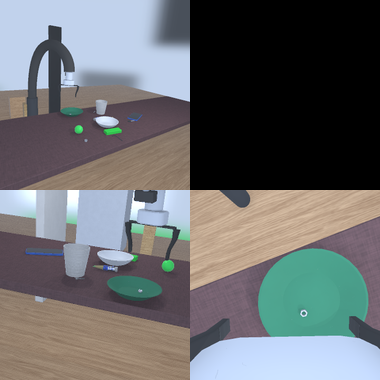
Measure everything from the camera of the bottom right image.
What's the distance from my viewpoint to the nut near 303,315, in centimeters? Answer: Around 25.7 centimeters
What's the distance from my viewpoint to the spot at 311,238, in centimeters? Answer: Around 94.1 centimeters
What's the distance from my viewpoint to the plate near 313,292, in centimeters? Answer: Around 25.4 centimeters
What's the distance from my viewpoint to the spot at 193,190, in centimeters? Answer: Around 93.6 centimeters
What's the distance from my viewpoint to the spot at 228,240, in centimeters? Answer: Around 97.0 centimeters
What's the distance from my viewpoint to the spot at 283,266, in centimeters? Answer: Around 23.5 centimeters
